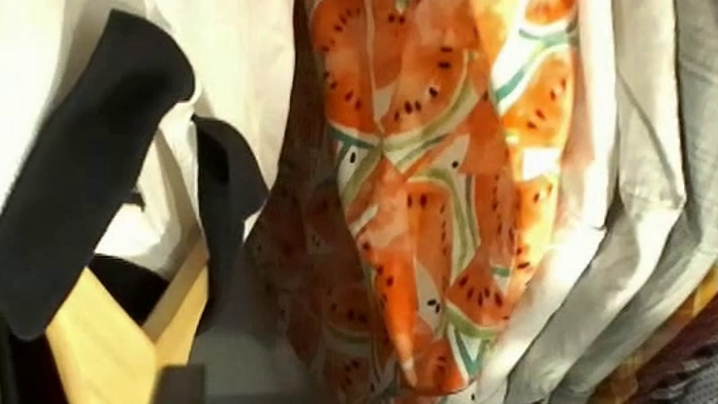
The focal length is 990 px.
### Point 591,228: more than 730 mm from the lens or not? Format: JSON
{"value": false}

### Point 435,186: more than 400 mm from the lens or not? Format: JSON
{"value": true}

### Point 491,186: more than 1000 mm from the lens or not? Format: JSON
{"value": false}

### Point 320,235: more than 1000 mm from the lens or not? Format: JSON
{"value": false}

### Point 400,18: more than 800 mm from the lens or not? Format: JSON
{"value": false}

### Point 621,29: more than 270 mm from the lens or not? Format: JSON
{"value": true}

